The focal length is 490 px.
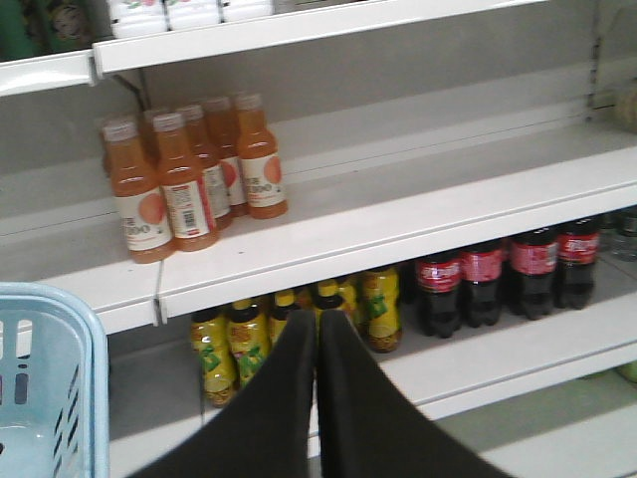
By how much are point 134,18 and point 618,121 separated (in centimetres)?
90.3

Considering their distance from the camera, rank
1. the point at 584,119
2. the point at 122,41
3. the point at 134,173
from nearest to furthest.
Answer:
the point at 122,41
the point at 134,173
the point at 584,119

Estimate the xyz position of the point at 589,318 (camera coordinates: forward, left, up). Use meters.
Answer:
(0.929, -0.512, -0.177)

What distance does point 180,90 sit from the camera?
2.875 ft

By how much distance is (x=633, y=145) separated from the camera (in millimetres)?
891

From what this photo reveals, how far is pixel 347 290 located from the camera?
2.635 feet

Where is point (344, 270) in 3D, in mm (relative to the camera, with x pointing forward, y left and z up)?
(664, -38, -63)

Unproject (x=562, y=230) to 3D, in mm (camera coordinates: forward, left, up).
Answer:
(891, -443, -12)

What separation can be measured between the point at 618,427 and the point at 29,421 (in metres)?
1.07

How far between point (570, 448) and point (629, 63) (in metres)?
0.80

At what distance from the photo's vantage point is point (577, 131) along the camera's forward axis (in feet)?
3.30

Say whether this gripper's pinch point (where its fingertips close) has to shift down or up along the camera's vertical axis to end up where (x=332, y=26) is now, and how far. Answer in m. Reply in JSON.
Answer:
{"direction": "up", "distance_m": 0.247}

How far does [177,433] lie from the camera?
813 mm

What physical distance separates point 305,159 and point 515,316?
0.51 m

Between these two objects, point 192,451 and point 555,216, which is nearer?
point 192,451

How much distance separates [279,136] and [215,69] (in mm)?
166

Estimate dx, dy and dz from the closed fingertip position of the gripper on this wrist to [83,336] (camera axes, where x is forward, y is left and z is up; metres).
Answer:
(0.181, 0.142, -0.038)

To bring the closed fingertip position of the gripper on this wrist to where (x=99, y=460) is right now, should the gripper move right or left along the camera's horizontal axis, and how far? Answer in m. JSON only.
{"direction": "left", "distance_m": 0.112}

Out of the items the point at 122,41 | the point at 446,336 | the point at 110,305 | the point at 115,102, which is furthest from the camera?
the point at 446,336

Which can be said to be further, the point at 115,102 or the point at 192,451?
the point at 115,102

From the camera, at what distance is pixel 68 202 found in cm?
88.3

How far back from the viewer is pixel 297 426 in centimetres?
7.0

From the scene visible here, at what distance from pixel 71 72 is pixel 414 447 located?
54.1 cm

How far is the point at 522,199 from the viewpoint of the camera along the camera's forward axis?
742 mm

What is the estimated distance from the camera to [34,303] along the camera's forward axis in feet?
1.02

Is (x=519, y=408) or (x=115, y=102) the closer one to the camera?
(x=115, y=102)

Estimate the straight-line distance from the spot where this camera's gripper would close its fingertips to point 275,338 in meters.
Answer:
0.67
